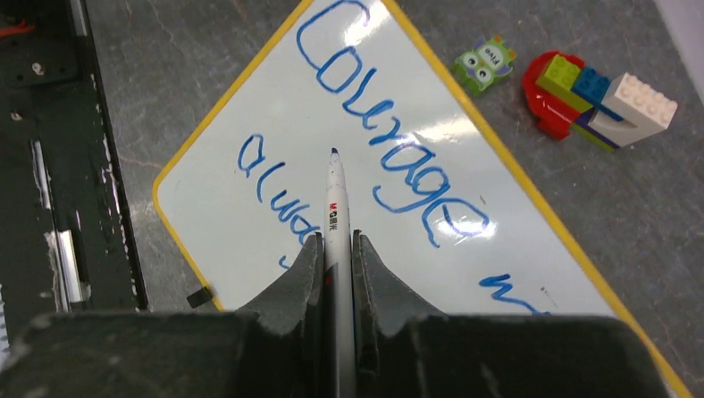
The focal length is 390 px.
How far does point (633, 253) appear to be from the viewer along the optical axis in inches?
17.60

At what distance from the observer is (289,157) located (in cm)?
28.5

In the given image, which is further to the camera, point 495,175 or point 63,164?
point 63,164

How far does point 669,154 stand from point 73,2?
2.365ft

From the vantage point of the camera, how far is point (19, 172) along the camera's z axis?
370 millimetres

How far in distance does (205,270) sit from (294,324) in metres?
0.310

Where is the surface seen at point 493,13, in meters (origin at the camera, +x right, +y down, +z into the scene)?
(0.178, -0.233, 0.486)

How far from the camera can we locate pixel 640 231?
1.489 feet

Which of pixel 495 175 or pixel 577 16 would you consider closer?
pixel 495 175

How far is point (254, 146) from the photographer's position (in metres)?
0.297

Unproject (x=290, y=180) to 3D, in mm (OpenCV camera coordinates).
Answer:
(-46, -14, 289)

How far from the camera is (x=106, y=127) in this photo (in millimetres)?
397

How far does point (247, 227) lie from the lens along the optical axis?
0.317m

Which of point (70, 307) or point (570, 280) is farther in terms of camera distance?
point (70, 307)

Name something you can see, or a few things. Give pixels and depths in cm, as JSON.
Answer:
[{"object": "white brick", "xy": [638, 104], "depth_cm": 39.5}, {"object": "marker", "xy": [335, 202], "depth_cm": 15.5}]

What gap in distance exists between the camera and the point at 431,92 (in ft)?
0.765

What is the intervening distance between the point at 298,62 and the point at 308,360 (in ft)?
0.756

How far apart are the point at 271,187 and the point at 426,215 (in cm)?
12.2
